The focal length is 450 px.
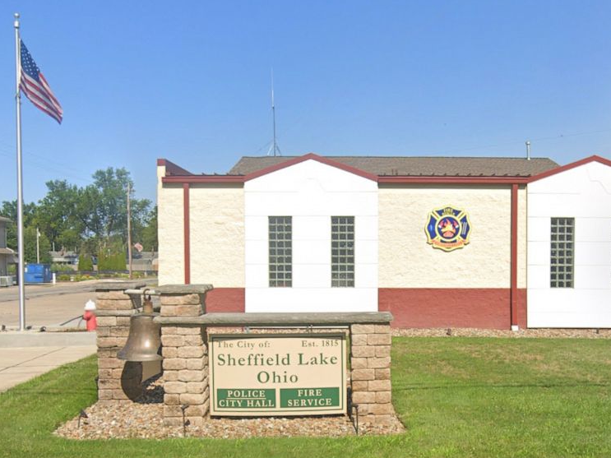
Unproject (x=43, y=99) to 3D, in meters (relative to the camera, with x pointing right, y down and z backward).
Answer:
(-8.73, -4.29, -14.86)

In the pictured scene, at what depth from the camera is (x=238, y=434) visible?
6162mm

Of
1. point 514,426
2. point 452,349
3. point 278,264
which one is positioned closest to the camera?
point 514,426

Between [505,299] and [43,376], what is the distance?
46.6 ft

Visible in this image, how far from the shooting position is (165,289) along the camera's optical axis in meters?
6.71

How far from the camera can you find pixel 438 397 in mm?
7630

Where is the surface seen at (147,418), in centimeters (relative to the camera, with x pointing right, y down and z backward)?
(-245, 294, -690)

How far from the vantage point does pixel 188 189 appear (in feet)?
52.0

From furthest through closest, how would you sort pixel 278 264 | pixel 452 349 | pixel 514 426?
pixel 278 264 > pixel 452 349 > pixel 514 426

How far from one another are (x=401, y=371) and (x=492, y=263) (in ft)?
26.4

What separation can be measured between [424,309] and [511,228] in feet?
13.8

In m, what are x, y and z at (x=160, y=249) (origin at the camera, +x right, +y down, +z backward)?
(-5.11, 0.73, -15.76)

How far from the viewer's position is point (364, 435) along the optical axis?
6.02 m

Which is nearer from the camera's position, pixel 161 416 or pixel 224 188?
pixel 161 416

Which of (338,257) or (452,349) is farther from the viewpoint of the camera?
(338,257)

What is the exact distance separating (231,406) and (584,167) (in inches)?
595

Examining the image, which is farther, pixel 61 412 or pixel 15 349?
pixel 15 349

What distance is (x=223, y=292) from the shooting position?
15.8 meters

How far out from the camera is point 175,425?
6448 millimetres

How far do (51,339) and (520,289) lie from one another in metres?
15.4

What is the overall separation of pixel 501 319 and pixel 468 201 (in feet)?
14.2

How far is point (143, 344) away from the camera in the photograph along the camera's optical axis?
21.7 ft

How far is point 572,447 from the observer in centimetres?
547
